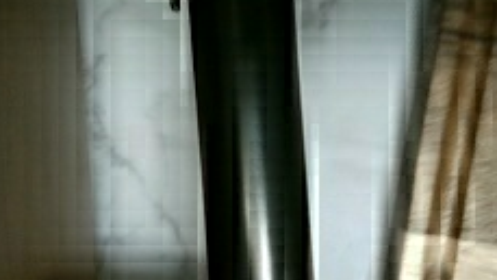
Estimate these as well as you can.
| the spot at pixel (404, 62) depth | 21.1 cm |
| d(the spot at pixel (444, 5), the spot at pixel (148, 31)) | 9.1 cm |
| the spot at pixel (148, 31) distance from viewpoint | 21.5 cm |
